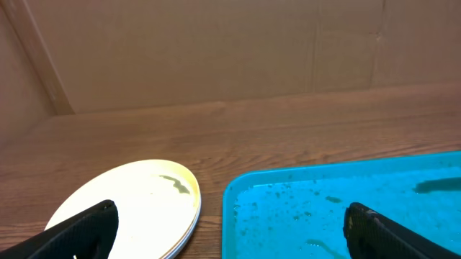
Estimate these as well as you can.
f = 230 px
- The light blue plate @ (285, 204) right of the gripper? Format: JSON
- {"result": true}
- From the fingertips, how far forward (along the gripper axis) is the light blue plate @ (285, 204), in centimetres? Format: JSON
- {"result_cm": 15.7}
